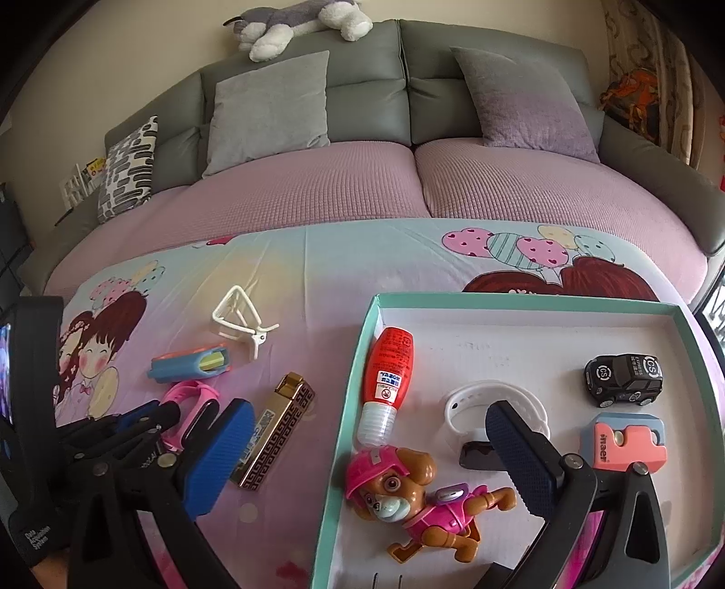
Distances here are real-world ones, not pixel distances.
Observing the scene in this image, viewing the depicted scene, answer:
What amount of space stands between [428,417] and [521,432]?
8.2cm

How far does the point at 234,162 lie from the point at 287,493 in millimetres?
817

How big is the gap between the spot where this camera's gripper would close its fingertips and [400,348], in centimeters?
4.9

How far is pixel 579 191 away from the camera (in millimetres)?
363

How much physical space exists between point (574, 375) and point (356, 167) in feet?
1.665

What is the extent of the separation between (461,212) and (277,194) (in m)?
0.313

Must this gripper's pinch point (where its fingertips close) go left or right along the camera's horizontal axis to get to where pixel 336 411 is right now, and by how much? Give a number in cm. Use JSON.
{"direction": "left", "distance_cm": 2.1}

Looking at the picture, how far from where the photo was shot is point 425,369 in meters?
0.178

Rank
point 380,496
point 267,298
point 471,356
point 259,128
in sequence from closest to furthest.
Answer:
point 380,496 < point 471,356 < point 267,298 < point 259,128

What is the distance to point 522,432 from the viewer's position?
7.8 cm

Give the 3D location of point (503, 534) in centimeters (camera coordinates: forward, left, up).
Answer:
(10.2, -7.2, -11.4)

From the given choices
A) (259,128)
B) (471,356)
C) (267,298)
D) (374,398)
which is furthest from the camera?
(259,128)

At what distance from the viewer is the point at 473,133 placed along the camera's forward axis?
2.112 feet

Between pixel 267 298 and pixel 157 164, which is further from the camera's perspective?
pixel 157 164

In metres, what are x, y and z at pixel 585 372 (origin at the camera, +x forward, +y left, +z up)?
(0.146, -0.149, -0.036)

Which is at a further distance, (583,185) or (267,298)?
(583,185)

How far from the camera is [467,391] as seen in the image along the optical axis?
0.146m

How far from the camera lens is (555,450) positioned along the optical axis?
66 mm

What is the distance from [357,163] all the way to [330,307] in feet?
1.368

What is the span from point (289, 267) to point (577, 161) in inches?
30.22

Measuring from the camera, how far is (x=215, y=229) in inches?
15.89

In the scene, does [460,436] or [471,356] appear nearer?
[460,436]

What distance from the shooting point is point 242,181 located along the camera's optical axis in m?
0.526

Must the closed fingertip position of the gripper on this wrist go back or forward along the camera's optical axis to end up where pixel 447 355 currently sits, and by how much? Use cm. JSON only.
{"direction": "forward", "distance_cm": 5.2}

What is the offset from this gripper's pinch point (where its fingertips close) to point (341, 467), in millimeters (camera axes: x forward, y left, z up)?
(-4, 14, -37)

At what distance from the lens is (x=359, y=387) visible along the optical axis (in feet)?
0.517

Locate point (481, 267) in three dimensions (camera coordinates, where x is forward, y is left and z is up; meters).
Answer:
(0.236, -0.104, 0.048)
